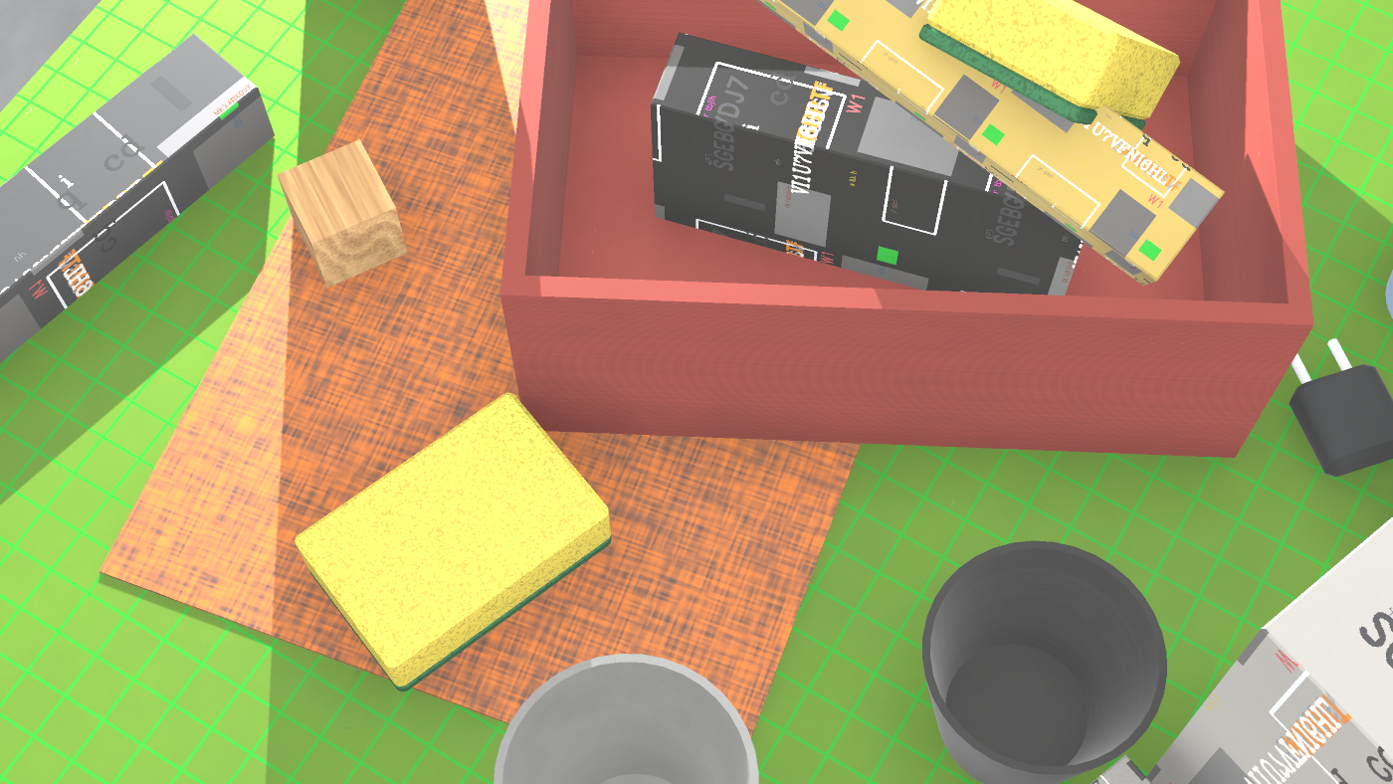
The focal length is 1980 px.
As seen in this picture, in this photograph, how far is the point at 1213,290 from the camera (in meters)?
0.851

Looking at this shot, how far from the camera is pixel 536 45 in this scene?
0.784 meters

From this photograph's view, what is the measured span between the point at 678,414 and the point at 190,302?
22.6cm

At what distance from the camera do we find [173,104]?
87.1cm

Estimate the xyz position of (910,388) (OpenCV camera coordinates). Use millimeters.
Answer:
(85, -1, 791)

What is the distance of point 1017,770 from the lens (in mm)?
707

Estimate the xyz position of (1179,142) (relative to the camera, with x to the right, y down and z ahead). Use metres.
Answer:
(0.220, -0.113, 0.902)

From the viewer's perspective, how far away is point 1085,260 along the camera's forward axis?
0.876m

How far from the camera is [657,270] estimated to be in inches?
34.41

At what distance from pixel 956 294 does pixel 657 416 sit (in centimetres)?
15.2

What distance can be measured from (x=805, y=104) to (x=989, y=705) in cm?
25.2

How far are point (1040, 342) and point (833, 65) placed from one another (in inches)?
8.90

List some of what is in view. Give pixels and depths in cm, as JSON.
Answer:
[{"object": "cup", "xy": [1041, 664], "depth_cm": 79.6}, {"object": "sponge", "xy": [456, 540], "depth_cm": 78.5}]

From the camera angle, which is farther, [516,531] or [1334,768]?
[516,531]

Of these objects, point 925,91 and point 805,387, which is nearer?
point 925,91

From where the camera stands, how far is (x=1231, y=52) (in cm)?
83.5

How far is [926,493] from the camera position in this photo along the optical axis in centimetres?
83.2
